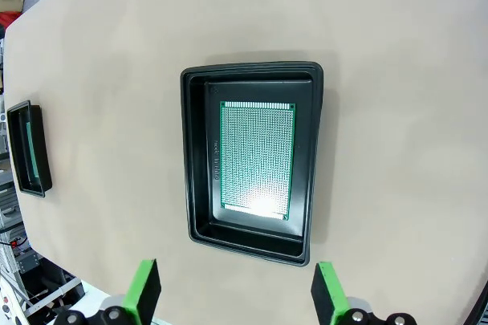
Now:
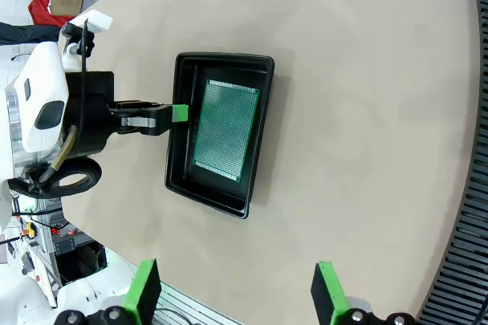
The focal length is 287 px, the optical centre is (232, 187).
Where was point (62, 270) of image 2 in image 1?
[28, 286]
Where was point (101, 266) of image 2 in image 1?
[67, 277]
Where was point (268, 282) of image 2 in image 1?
[307, 324]
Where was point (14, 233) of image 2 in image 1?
out of view
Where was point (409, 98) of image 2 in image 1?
[475, 136]
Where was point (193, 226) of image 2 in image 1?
[209, 271]
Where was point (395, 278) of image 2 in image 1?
[442, 308]
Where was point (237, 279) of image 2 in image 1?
[268, 323]
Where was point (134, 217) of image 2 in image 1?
[124, 257]
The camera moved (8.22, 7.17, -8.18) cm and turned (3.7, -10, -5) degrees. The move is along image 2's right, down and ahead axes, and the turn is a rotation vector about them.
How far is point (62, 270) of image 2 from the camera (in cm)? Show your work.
In image 1: (28, 286)
Lens distortion: too large to triangulate
Depth by eye ≈ 234.0 cm
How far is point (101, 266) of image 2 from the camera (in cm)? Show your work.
In image 1: (67, 277)
Lens distortion: too large to triangulate
Depth by eye ≈ 214.8 cm
